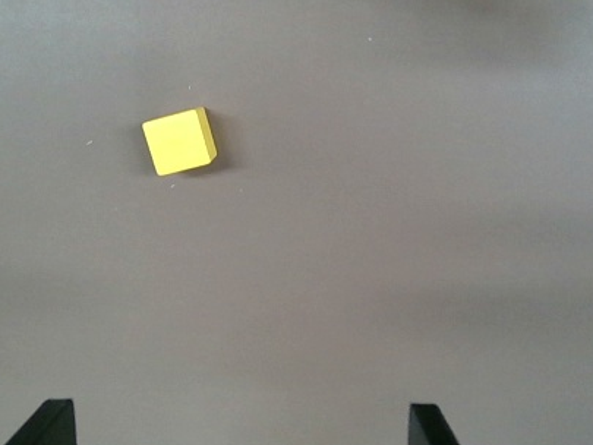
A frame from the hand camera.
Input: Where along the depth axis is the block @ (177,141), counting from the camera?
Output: 49.2cm
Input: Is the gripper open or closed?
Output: It is open.
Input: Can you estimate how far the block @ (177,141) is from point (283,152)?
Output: 10.4cm
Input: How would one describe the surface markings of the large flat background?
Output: It is a plain, greyish surface with a few tiny pale specks scattered on it.
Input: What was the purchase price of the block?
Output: The photo cannot show this.
